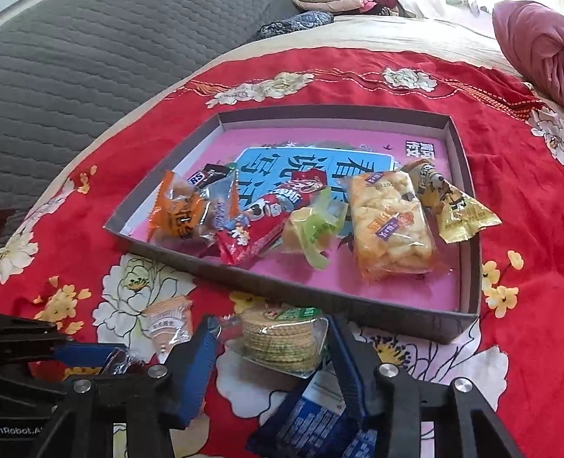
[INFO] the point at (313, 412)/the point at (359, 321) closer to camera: the point at (313, 412)
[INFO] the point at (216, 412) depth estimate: 5 in
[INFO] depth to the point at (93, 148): 20 in
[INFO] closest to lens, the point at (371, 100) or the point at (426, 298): the point at (426, 298)
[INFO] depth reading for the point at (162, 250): 7 in
